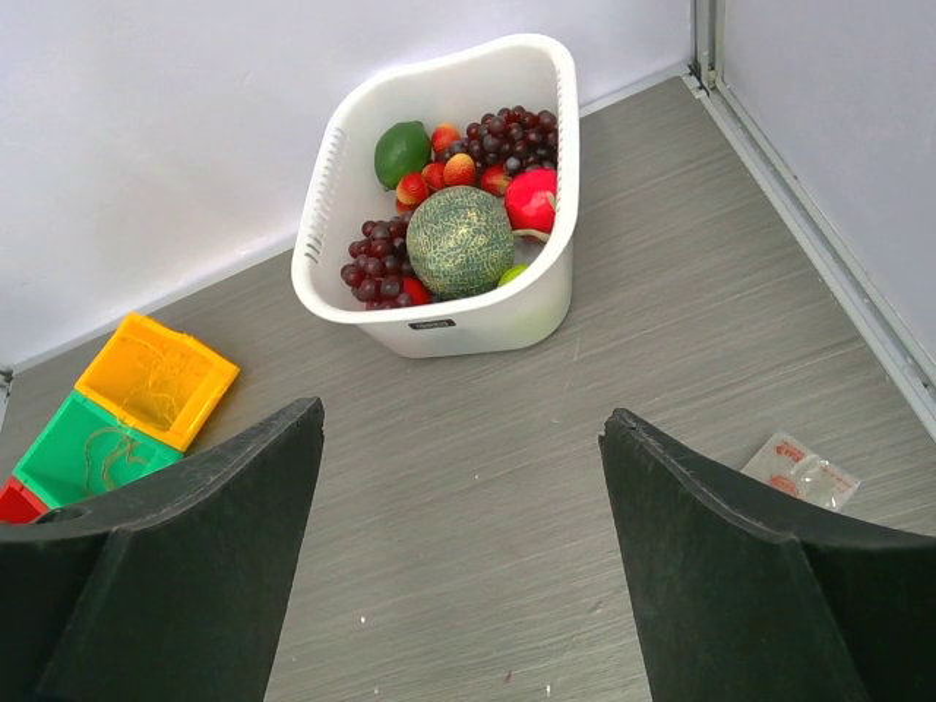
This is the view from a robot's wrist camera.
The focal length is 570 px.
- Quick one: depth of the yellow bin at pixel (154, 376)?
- 0.792 m
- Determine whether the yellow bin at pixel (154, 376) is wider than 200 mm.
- No
